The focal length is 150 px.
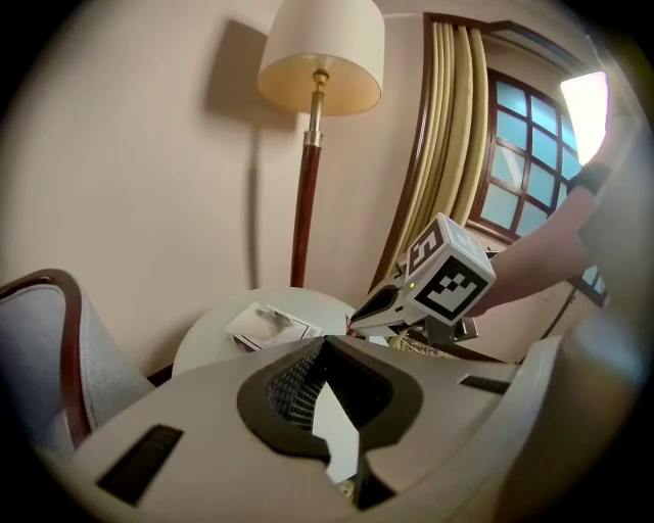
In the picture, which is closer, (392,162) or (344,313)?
(344,313)

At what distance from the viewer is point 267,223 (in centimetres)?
77.3

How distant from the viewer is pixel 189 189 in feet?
1.295

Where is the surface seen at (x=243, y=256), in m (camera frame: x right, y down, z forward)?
(-0.393, -0.012, 0.721)

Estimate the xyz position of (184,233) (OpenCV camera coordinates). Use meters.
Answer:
(-0.487, -0.091, 0.434)

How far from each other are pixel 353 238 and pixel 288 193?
440 millimetres

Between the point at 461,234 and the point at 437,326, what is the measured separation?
9.9 centimetres

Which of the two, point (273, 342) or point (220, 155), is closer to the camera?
point (273, 342)

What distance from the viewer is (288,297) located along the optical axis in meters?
0.463

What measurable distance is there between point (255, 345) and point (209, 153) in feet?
1.995

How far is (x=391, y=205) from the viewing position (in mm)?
672

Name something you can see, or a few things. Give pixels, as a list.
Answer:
- floor lamp [319, 62]

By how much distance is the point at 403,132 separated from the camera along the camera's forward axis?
21.07 inches

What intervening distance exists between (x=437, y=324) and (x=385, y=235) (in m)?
0.650

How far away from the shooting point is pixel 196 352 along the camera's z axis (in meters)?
0.237

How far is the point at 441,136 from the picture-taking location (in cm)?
48.3

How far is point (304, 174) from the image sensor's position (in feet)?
1.596

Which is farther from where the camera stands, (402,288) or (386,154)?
(386,154)
